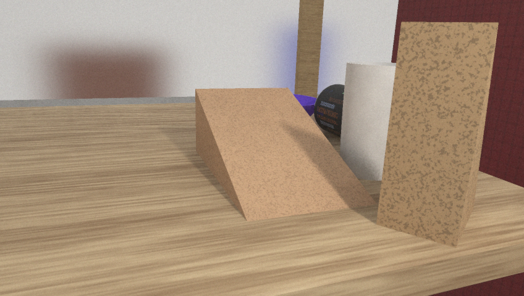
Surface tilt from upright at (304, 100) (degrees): 26°
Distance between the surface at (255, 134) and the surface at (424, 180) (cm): 18 centimetres
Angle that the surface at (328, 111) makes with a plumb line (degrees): 7°
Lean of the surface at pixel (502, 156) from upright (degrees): 0°
